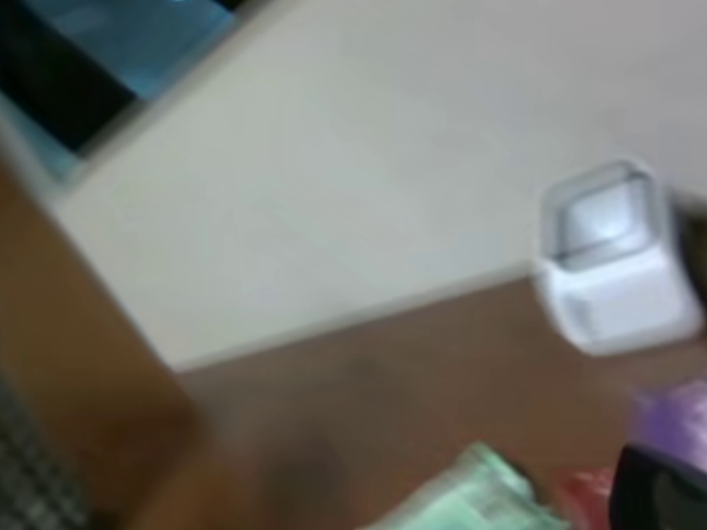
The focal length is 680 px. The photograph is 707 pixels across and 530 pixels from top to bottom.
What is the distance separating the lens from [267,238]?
86.0 centimetres

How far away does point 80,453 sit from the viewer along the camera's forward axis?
994mm

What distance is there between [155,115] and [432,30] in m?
0.39

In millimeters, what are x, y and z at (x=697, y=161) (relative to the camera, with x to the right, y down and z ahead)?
(269, -82, 582)

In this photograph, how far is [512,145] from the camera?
641 millimetres

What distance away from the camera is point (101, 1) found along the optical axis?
0.85 m

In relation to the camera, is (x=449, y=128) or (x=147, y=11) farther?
(x=147, y=11)

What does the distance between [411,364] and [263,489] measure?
0.585ft

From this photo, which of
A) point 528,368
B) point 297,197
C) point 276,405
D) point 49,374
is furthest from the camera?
point 49,374

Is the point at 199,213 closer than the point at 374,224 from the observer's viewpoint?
No

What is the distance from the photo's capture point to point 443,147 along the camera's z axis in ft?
2.21

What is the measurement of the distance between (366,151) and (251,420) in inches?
12.52

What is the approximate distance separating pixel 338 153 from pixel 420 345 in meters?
0.22

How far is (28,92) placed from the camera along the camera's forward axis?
101.3cm

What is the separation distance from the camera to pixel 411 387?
0.61 meters

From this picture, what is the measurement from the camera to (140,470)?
796mm

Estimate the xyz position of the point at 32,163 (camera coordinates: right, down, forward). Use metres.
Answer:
(-0.531, -0.168, 1.059)

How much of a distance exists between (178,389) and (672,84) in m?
0.75

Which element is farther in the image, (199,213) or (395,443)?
(199,213)

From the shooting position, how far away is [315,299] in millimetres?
873

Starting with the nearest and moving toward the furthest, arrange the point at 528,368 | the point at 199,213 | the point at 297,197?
the point at 528,368 → the point at 297,197 → the point at 199,213

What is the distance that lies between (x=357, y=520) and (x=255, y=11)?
19.77 inches

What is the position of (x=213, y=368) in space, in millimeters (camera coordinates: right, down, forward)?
(-207, 152, 978)
